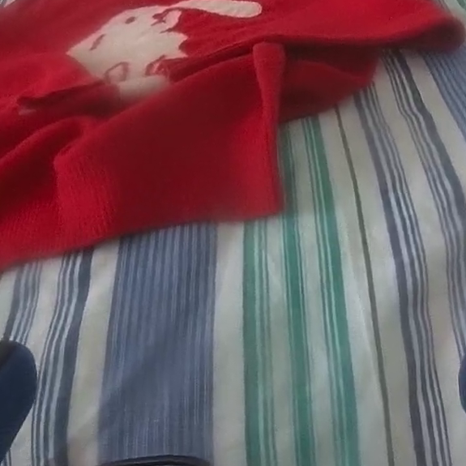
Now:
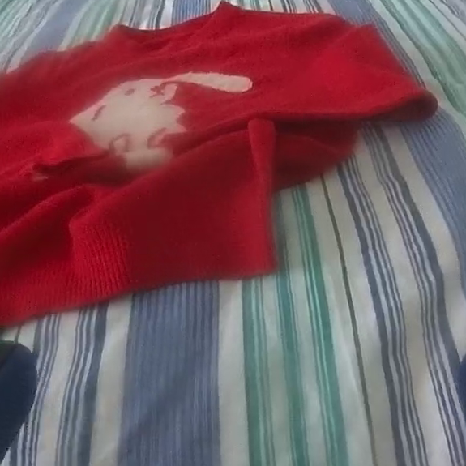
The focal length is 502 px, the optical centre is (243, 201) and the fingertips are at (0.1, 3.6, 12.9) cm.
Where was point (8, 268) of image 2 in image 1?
out of view
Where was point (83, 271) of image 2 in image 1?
[68, 212]
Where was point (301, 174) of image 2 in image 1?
[313, 104]
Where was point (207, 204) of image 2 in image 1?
[205, 136]
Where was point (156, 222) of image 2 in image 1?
[148, 156]
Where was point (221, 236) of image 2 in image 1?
[220, 173]
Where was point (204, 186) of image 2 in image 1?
[203, 116]
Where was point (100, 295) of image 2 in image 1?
[85, 239]
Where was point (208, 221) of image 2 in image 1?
[206, 156]
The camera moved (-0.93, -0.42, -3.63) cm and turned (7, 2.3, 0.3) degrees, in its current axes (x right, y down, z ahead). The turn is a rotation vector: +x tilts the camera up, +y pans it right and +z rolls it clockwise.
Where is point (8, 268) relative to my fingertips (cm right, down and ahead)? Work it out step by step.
Same point in image 1: out of view, so can't triangulate
Depth ≈ 31.0 cm
Right of the camera ≈ -15.8 cm
Down from the camera ≈ 4.5 cm
Offset = (right, down, depth) - fingertips = (-15.8, 4.5, 31.0) - (0.1, 3.6, 12.9) = (-15.9, 0.9, 18.1) cm
If I closed now, would that point be between the fingertips? no
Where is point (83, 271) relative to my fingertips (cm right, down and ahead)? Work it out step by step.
Same point in image 1: (68, 212)
Lens distortion: small
With the camera's turn undone = (68, 212) rotated by (-7, -2.3, -0.3) degrees = (43, 275)
Disparity in x = 43 - 83 = -40 px
Pixels from centre = 43 - 243 = -200 px
Depth = (focal length * move right - pixels from centre * move ahead) / disparity = (502 * (-0.93) - (-200) * (-3.63)) / (-40) = (-466.86 - 726) / (-40) = -1192.86 / (-40) = 29.8 cm
Right of the camera ≈ -9.9 cm
Down from the camera ≈ 4.3 cm
Offset = (right, down, depth) - fingertips = (-9.9, 4.3, 29.8) - (0.1, 3.6, 12.9) = (-10.0, 0.7, 16.9) cm
If I closed now, would that point be between the fingertips? no
